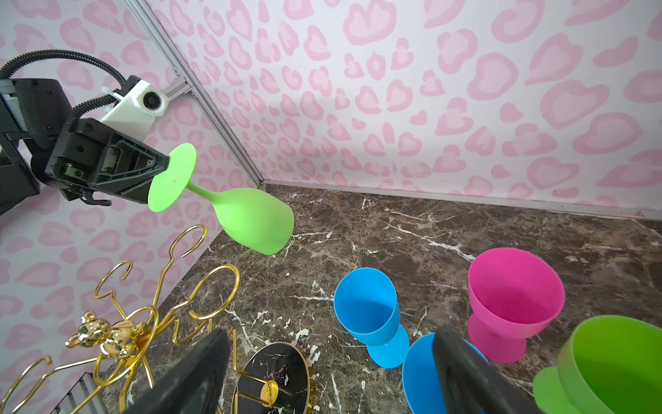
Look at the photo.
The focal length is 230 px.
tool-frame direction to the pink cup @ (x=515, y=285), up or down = down
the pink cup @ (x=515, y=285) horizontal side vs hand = right
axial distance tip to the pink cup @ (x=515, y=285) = 15.7cm
